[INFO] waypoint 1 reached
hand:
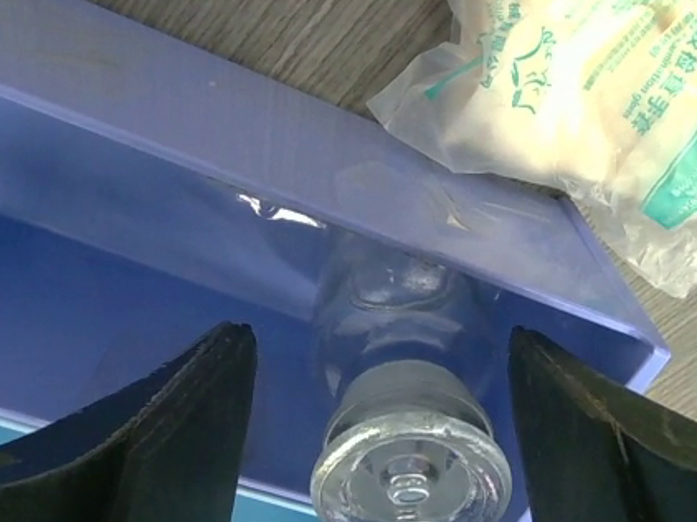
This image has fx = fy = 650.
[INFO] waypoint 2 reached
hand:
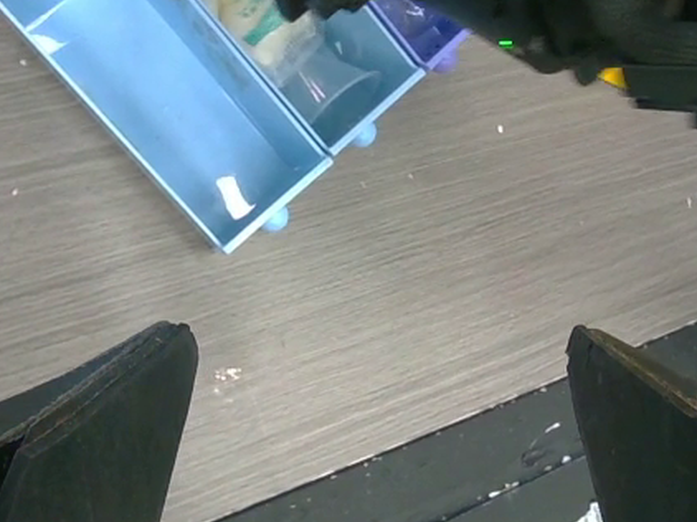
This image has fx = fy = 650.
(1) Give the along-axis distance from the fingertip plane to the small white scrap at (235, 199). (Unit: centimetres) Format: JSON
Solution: {"answer_cm": 19.8}
